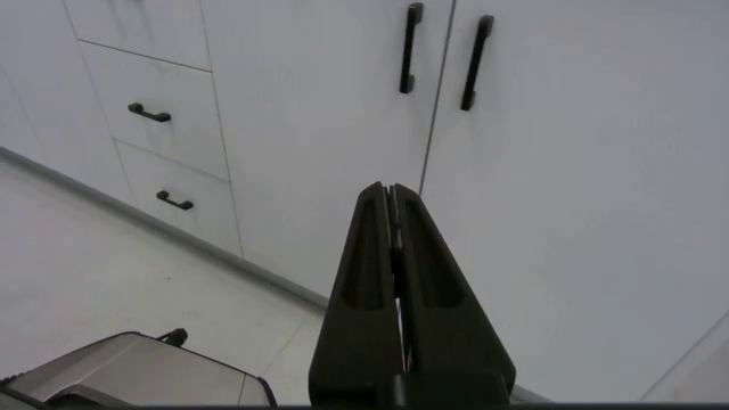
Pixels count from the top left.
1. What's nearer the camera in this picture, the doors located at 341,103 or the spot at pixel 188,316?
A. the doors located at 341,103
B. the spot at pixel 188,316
A
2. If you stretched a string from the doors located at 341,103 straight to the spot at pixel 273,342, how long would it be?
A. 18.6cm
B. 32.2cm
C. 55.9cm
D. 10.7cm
C
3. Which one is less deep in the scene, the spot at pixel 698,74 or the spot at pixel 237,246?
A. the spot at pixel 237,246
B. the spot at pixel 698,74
B
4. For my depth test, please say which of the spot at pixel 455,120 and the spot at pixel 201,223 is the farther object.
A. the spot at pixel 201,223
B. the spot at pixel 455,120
A
